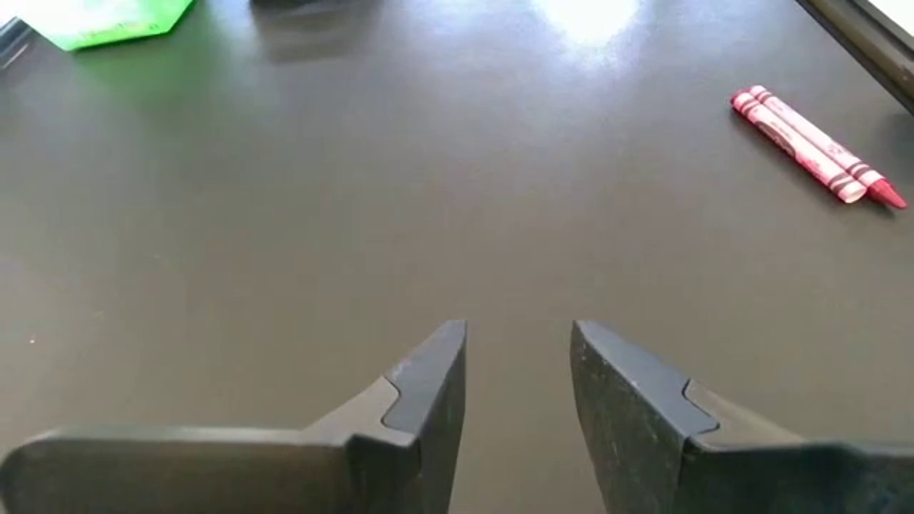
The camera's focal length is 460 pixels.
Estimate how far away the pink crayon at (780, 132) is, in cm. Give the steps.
True span ≈ 7.8 cm
Edges: (736, 96), (859, 198)
Apparent span = √((859 − 736)² + (198 − 96)²) = 160 px
Distance from the camera = focal length × true span / apparent span = 460 × 7.8 / 160 = 22.4 cm
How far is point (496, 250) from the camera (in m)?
0.22
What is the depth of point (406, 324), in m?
0.20
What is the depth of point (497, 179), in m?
0.25
